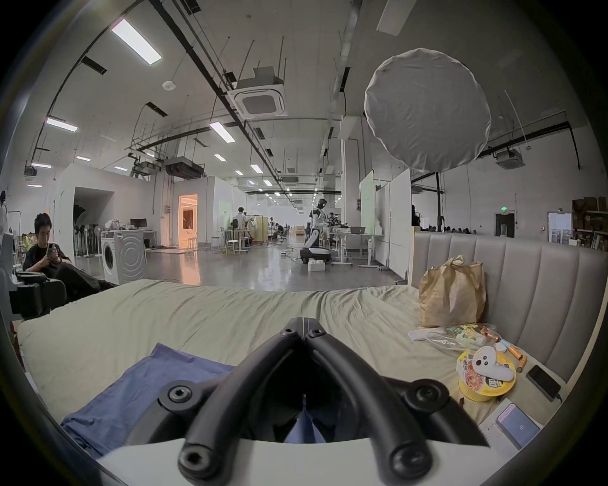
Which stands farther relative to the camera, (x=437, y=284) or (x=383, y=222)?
(x=383, y=222)

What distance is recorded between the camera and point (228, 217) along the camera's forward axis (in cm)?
713.4

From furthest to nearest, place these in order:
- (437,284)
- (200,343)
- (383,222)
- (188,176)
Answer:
(188,176)
(383,222)
(437,284)
(200,343)

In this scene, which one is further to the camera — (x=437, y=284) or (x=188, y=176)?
(x=188, y=176)

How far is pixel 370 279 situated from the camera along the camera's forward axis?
282.8cm

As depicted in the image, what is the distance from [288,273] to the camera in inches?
133.68

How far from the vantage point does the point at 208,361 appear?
0.38 metres

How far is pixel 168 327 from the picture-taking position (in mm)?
504

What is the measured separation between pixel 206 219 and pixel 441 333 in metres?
7.41

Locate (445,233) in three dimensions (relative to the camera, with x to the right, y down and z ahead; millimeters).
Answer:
(719, -48, 735)

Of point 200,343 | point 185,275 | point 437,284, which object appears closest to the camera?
point 200,343

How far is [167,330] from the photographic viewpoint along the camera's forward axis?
1.579 feet

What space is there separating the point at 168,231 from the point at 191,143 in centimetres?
365.7

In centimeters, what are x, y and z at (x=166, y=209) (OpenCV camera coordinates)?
(-566.1, -139.0, 591.8)

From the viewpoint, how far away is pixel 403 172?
2.47 m

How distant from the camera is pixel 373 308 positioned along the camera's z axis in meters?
0.76

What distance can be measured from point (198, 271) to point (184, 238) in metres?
4.13

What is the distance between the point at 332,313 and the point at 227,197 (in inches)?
295.76

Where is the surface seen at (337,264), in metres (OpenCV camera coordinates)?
(0.743, 0.491, 4.017)

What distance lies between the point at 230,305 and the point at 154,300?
1.443 ft

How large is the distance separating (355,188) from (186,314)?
5.94m

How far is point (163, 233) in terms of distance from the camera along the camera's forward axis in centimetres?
575.6

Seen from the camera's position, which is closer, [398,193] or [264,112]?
[398,193]
